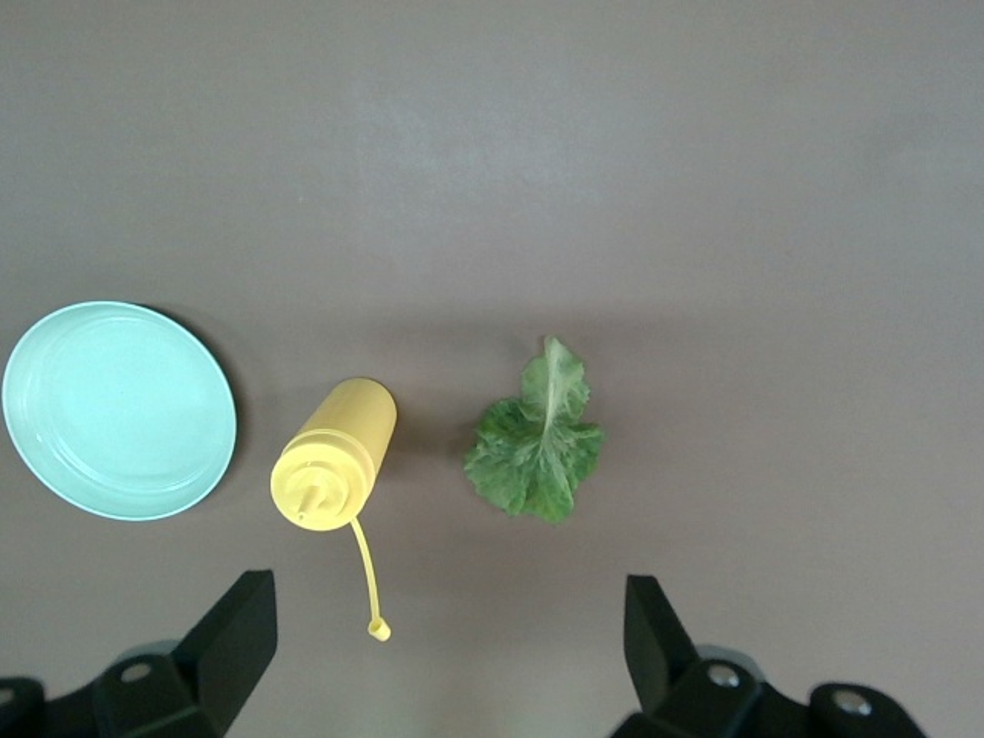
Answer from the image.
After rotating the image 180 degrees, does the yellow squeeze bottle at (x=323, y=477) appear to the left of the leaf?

No

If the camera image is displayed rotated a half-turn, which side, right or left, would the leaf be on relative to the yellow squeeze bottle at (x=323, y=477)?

Left

